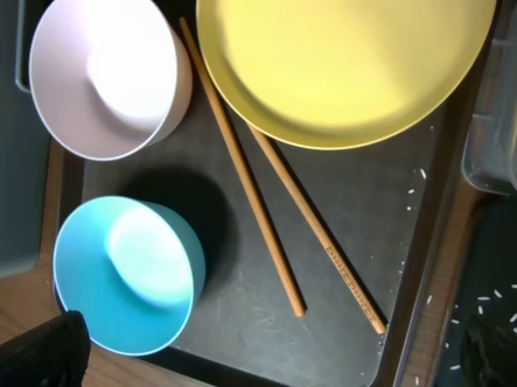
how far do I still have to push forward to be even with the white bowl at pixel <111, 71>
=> 24.8 centimetres.
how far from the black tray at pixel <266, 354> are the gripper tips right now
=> 22.3 centimetres.
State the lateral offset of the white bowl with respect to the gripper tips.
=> Left by 12.9 centimetres.
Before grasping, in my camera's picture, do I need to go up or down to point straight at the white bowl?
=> Up.
